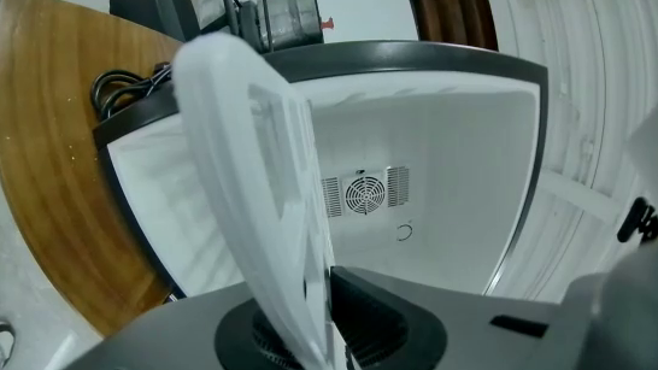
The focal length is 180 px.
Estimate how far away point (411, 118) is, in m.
0.312
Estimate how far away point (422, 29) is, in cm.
150.7
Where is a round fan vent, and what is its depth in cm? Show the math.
Pixel: (364, 195)
Endpoints: (351, 208), (378, 181)
Apparent span = sqrt((378 - 351)^2 + (208 - 181)^2) = 38 px
Actual span: about 7.8 cm
Depth = focal length * actual span / apparent span = 180 * 7.8 / 38 = 36.9 cm
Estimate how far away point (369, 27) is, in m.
1.228
